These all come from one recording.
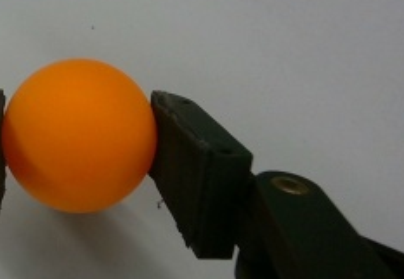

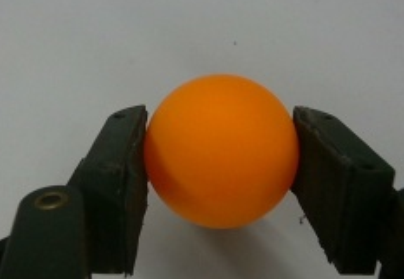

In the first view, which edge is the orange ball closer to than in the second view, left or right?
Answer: left
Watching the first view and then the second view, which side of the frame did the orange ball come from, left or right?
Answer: left
